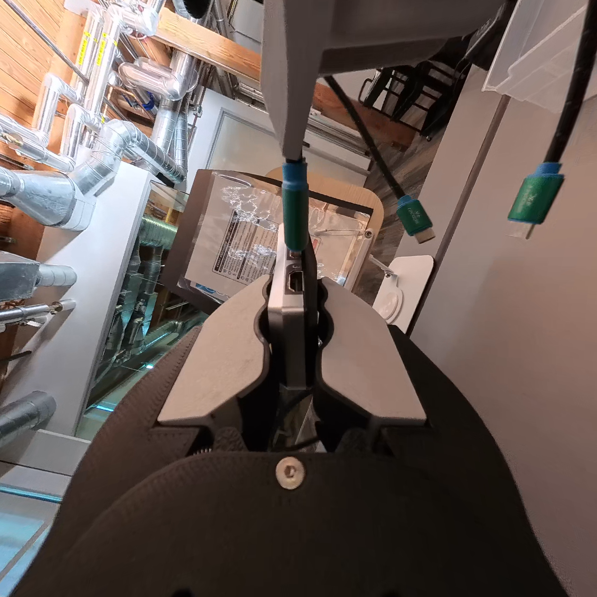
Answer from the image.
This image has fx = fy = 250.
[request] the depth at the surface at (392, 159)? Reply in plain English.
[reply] It's about 313.1 centimeters away.
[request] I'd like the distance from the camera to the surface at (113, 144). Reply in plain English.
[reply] Looks like 223.3 centimeters.
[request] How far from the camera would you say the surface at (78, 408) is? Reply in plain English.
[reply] Its depth is about 268.4 centimeters.
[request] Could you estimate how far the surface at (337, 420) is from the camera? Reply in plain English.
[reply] Roughly 7.1 centimeters from the viewpoint.
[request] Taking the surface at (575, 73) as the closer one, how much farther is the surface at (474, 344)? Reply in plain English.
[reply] The surface at (474, 344) is farther by 21.7 centimeters.
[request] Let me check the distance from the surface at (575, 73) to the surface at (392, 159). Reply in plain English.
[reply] Roughly 361.2 centimeters.
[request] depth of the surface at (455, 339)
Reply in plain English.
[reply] It's about 34.5 centimeters away.
